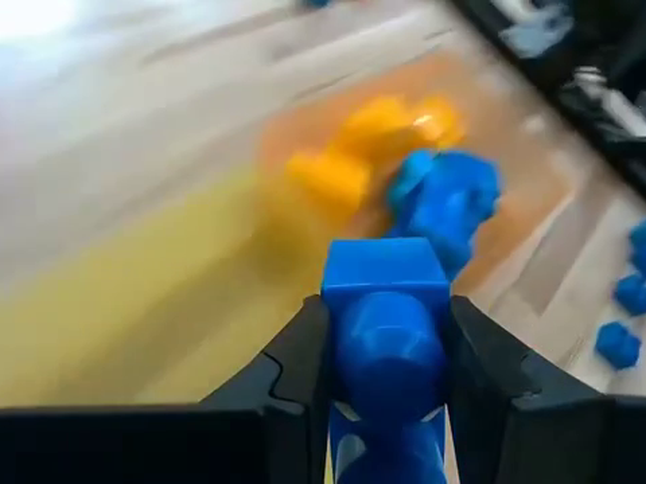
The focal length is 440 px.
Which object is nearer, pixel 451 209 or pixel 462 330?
pixel 462 330

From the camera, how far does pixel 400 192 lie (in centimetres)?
38.9

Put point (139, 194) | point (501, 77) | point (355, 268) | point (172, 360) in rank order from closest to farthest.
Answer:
1. point (355, 268)
2. point (172, 360)
3. point (139, 194)
4. point (501, 77)

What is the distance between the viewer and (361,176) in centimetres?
31.8

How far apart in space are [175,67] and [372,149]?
0.613 ft

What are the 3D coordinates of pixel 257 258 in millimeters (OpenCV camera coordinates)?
(-48, 13, 329)

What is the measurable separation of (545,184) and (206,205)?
15.54 inches

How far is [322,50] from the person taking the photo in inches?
18.42

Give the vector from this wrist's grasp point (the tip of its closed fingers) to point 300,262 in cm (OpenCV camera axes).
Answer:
(-3.1, -0.5, 21.5)

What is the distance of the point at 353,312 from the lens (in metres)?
0.098

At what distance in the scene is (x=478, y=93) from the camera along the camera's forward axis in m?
0.542

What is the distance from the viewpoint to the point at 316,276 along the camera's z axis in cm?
32.1

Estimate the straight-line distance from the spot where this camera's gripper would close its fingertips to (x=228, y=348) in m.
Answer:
0.207

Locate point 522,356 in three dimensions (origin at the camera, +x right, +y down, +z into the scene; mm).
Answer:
(34, 20, 72)

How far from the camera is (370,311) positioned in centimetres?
9.6

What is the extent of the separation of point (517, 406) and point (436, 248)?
298 mm

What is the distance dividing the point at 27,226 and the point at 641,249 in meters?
0.600

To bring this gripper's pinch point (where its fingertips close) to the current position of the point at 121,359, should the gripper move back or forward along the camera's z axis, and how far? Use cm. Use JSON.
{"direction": "forward", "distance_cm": 15.9}

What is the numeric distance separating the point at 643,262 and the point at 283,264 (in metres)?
0.434

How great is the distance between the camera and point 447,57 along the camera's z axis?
555 millimetres

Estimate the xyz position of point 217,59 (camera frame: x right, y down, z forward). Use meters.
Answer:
(-0.097, -0.168, 0.406)

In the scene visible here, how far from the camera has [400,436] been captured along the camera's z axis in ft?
0.341

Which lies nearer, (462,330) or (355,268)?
(462,330)

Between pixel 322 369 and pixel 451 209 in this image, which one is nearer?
pixel 322 369

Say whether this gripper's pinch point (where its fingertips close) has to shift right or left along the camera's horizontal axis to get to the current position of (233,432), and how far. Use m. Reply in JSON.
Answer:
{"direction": "left", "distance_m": 0.023}

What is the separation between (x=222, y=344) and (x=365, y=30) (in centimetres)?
40.5

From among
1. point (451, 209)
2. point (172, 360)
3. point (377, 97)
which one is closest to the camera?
point (172, 360)
